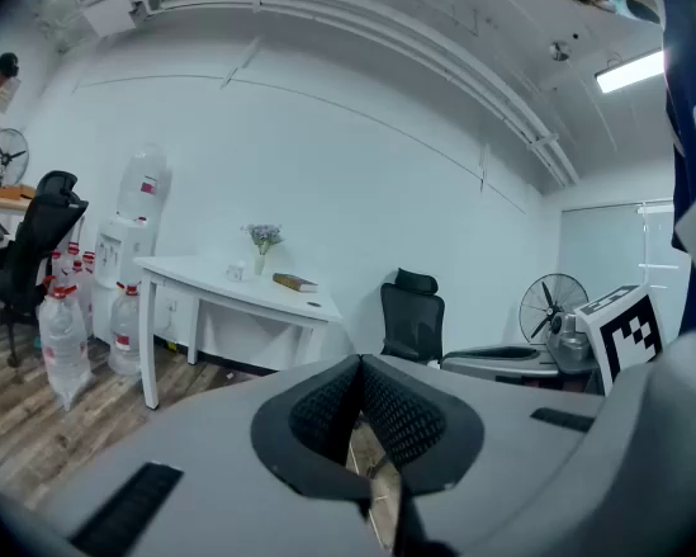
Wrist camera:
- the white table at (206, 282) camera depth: 0.68 m
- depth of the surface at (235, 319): 1.29 m
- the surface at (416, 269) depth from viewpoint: 1.52 m
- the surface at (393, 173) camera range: 1.39 m
